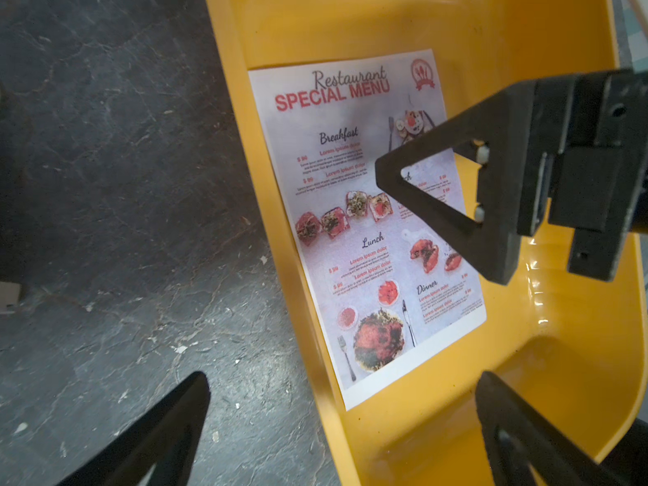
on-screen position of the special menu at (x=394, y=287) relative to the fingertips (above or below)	above
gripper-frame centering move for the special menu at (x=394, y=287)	0.041 m right, then 0.039 m down
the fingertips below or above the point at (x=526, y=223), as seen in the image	below
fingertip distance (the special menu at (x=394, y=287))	0.118 m
